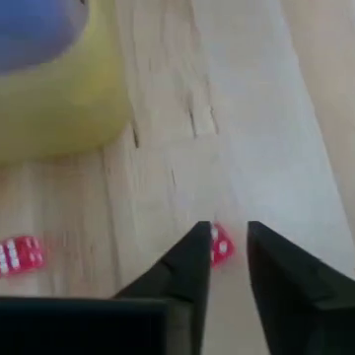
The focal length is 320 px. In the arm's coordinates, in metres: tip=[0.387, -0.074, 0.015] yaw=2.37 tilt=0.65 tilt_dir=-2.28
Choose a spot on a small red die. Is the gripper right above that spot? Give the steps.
Small red die: pixel (219, 245)
Where the gripper would land: (227, 239)
Error right in the image ≈ -0.004 m
Error up in the image ≈ -0.002 m
Image right, in the arm's axes = (cos(yaw), sin(yaw)) = (cos(2.37), sin(2.37)) = (-0.717, 0.697)
Image up, in the arm's axes = (-sin(yaw), cos(yaw)) = (-0.697, -0.717)
Move = error right × image right + error up × image up = -0.004 × (-0.717, 0.697) + (-0.002) × (-0.697, -0.717) = (0.004, -0.001) m
Target = tip + move = (0.387, -0.074) + (0.004, -0.001) = (0.391, -0.075) m
Length of the move = √(0.004² + (-0.001)²) = 0.004 m
Lined up (within 0.02 m)? 0.004 < 0.02, so yes
